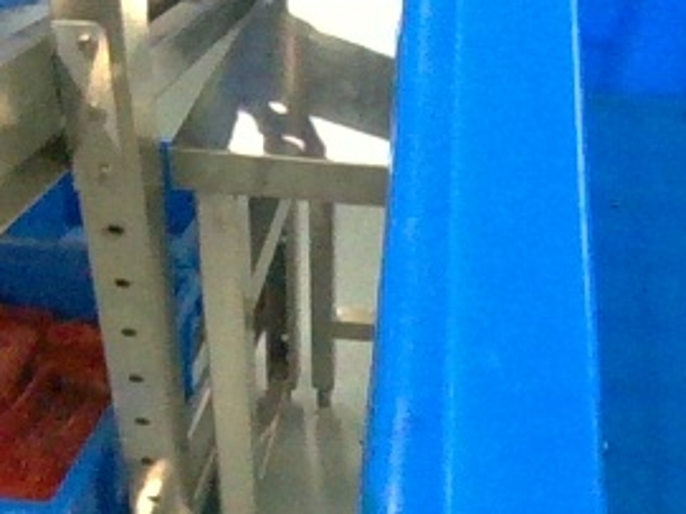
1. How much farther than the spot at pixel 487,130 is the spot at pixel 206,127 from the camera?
76 centimetres
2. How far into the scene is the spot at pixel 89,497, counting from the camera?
95 centimetres
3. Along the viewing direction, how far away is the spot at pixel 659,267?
29 centimetres
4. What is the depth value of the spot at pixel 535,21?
12 centimetres
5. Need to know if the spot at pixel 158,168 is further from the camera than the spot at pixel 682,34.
Yep
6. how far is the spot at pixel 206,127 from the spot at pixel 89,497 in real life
36 centimetres
